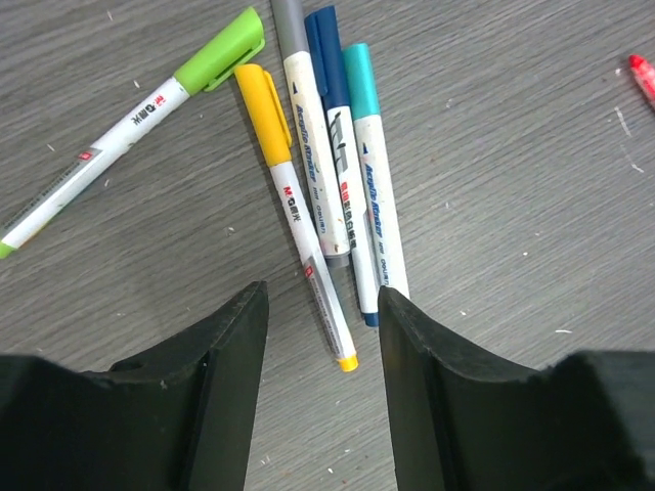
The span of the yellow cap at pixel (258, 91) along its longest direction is 4 cm.
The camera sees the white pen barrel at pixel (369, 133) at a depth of 17 cm.
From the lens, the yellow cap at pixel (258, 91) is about 16 cm away.
